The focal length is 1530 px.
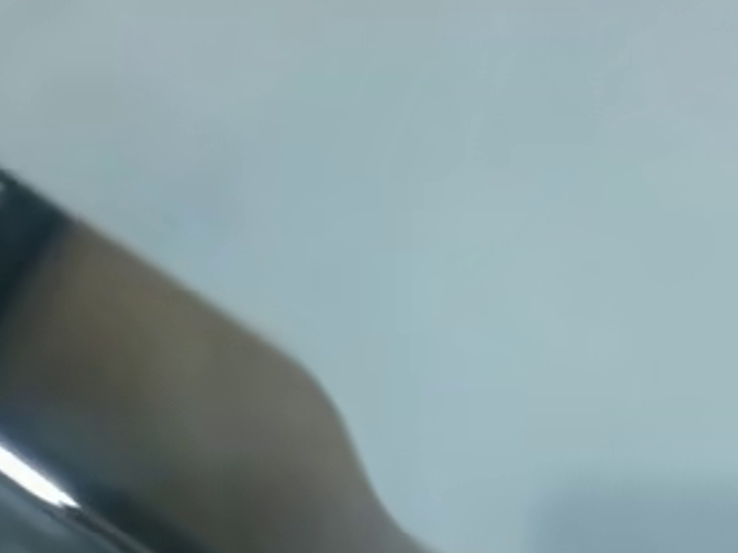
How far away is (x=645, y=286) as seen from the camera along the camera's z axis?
0.421 metres

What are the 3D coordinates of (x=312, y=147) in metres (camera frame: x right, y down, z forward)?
(-0.016, -0.037, 0.438)

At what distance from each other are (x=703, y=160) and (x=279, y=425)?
0.458 feet

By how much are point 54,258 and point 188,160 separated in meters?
0.050

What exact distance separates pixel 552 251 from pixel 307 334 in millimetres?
72

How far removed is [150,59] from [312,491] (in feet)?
0.435

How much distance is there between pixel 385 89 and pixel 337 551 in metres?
0.131

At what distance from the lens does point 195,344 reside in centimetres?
43.7

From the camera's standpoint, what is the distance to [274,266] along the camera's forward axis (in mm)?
434

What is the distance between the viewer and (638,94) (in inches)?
16.90

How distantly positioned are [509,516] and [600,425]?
0.035 meters

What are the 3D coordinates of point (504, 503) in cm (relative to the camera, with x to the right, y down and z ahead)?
(3.7, 6.2, 41.6)

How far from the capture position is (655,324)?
41.9cm

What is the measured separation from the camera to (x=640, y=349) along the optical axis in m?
0.418

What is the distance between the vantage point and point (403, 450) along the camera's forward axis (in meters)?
0.421

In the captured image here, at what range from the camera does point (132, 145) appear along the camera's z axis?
0.445m

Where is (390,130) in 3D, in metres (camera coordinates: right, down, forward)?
(0.006, -0.041, 0.436)

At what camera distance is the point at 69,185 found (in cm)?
44.5
